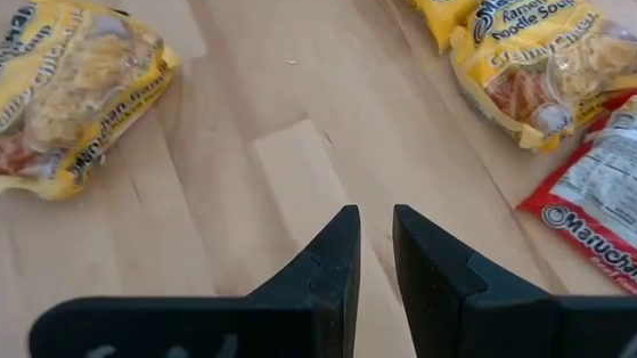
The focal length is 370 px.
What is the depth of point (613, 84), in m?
0.238
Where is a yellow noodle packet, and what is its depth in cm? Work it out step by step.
Pixel: (550, 65)
Edge pixels: (482, 1), (601, 114)
Apparent size = sqrt((601 - 482)^2 + (114 - 1)^2) = 164 px
Real size ≈ 11.0 cm
Depth = focal length * real size / apparent size = 370 * 11.0 / 164 = 24.8 cm
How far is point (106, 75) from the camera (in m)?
0.214
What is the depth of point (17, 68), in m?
0.214
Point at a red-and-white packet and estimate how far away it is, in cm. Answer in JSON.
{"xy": [625, 198], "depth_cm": 21.0}
